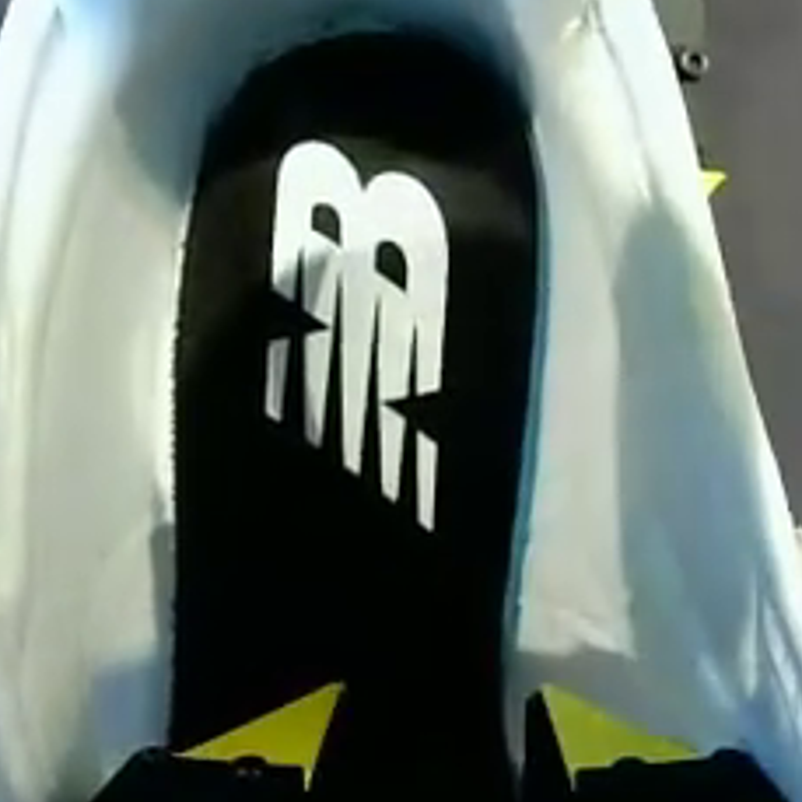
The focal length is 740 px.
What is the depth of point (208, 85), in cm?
9.6
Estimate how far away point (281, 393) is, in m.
0.109
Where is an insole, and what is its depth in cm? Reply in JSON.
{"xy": [362, 232], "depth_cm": 10.7}
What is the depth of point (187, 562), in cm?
11.1
